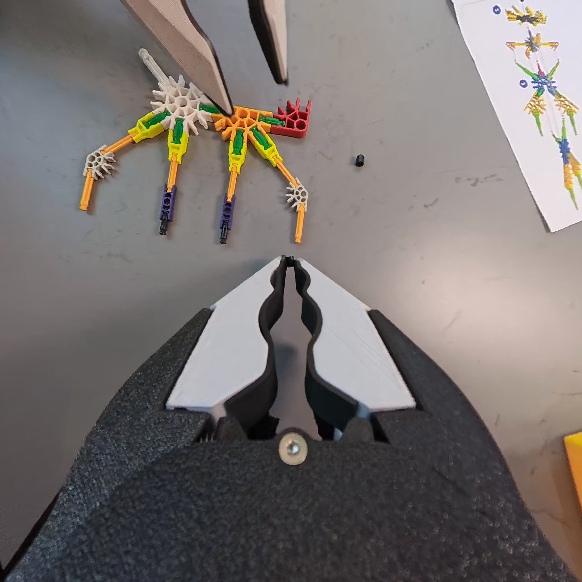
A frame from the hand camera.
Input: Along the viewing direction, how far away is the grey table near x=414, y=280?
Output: Somewhere near 6.7 inches.
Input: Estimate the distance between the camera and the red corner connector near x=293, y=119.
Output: 6.6 inches, roughly.
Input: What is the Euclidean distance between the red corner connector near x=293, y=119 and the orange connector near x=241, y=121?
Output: About 1.4 inches, straight-line.
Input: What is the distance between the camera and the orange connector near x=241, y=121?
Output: Estimated at 6.3 inches.
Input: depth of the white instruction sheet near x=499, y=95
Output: Its depth is about 7.4 inches.
